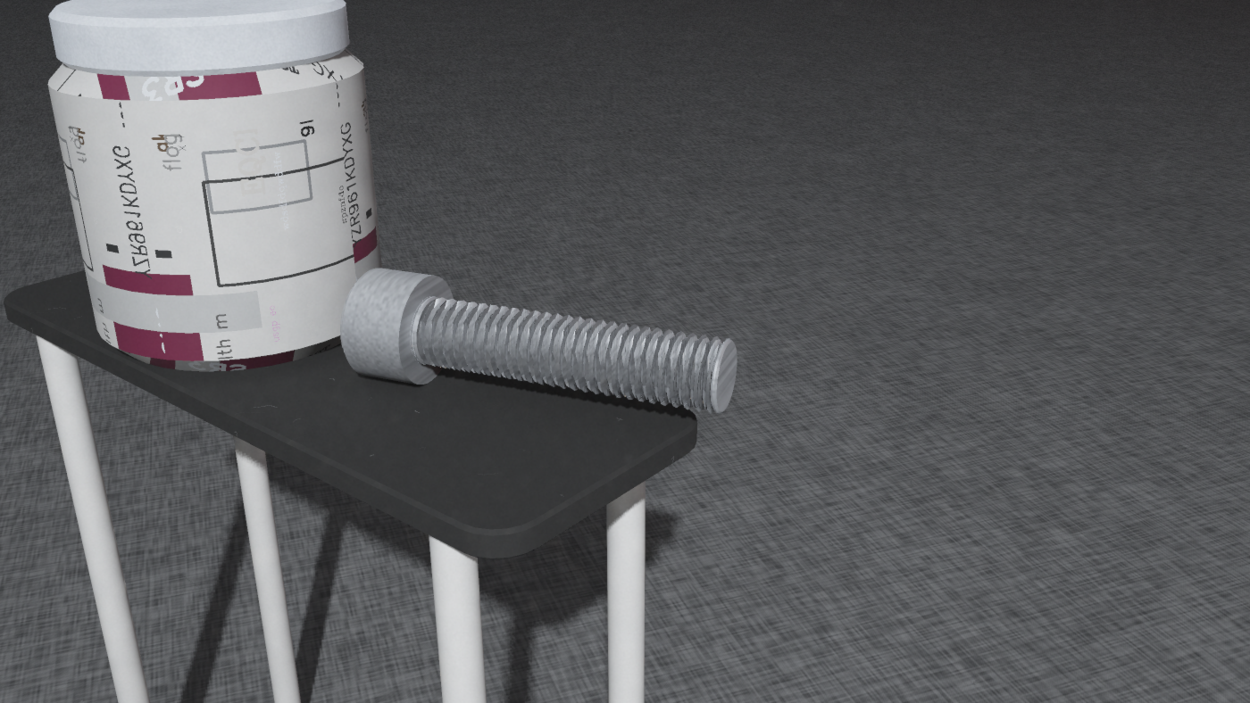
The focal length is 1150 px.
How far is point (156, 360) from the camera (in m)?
0.331
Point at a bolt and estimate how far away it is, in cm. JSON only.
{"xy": [525, 345], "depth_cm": 30.4}
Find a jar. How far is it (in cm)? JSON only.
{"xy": [216, 174], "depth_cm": 30.7}
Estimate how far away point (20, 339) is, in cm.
94.5
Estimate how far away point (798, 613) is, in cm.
60.2
